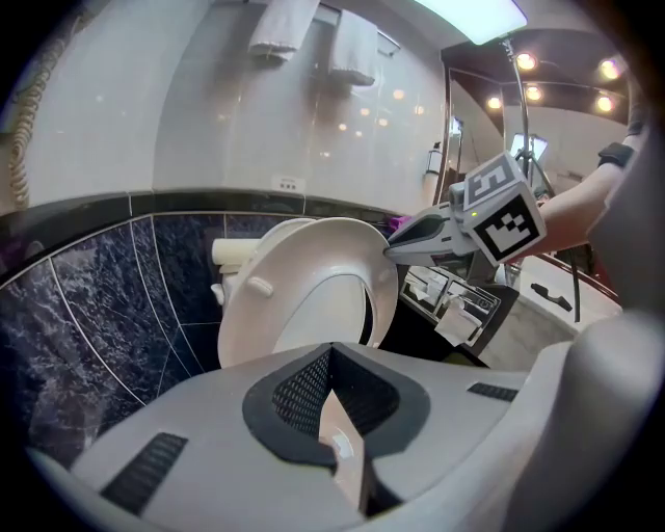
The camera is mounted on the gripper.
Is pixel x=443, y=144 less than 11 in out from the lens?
No.
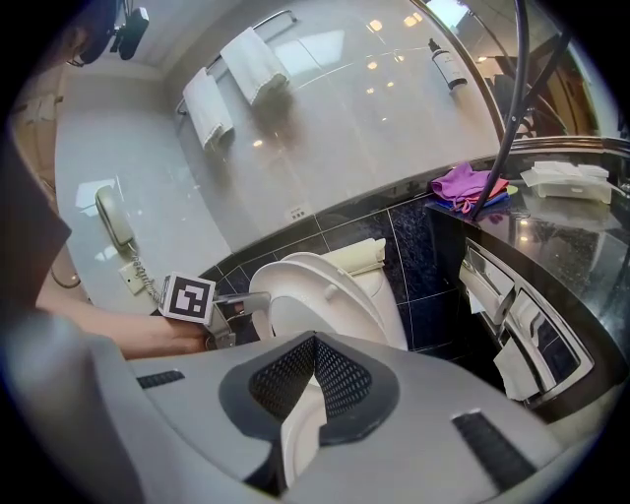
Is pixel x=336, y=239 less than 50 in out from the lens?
Yes.
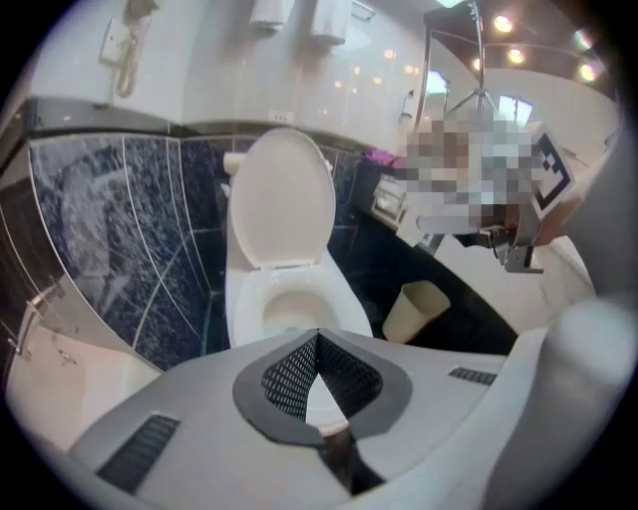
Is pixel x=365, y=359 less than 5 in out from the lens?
Yes.
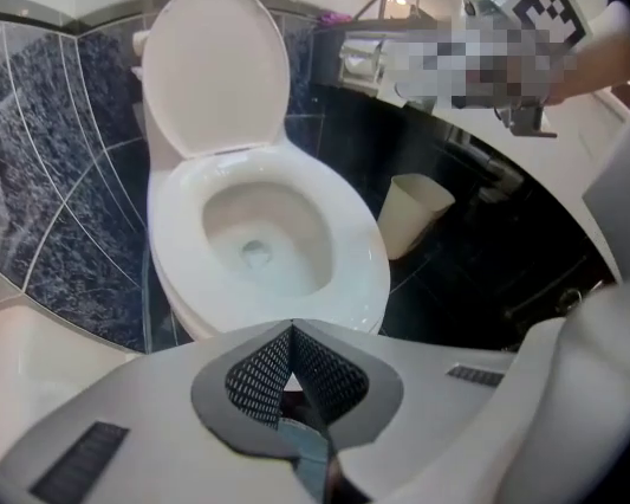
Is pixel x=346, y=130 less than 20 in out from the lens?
No.
